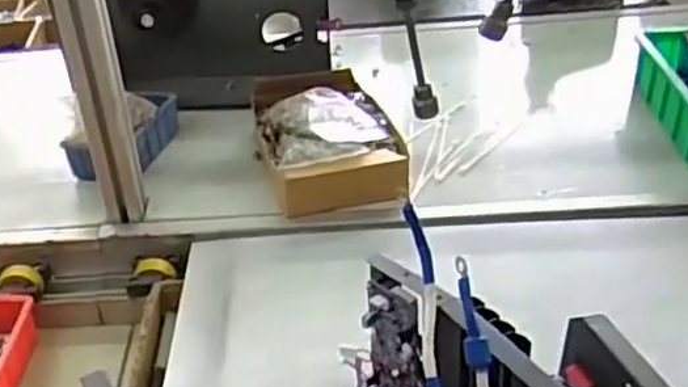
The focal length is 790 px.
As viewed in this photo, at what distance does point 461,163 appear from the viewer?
934 millimetres

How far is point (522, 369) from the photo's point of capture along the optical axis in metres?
0.459

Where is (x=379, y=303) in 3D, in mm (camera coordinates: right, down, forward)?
(24, 77, 555)

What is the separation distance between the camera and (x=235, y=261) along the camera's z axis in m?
0.791

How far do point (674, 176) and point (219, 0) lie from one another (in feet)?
2.051

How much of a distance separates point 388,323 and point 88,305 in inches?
15.35

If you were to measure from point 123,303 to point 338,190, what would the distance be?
0.254 metres

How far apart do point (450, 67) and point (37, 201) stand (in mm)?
715

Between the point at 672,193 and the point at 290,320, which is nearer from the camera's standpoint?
the point at 290,320

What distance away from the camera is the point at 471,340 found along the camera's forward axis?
46.1 cm

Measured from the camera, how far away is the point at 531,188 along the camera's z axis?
88.6 cm

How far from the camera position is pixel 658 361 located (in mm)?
714

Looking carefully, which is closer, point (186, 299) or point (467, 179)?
point (186, 299)

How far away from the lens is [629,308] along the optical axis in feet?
2.459

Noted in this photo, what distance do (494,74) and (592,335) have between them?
895mm

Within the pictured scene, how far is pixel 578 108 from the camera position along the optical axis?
1430mm

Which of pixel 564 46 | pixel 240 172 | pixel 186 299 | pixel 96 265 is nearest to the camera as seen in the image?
pixel 186 299

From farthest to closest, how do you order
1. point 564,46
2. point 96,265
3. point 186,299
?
point 564,46
point 96,265
point 186,299

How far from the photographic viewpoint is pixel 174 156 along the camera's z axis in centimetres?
96.0

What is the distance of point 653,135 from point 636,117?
0.054 metres

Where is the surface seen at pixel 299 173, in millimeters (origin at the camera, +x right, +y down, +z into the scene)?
(-47, -20, 821)

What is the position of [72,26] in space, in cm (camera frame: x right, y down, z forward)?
(-25.3, -15.5, 72.0)

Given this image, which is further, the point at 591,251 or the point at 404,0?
the point at 591,251
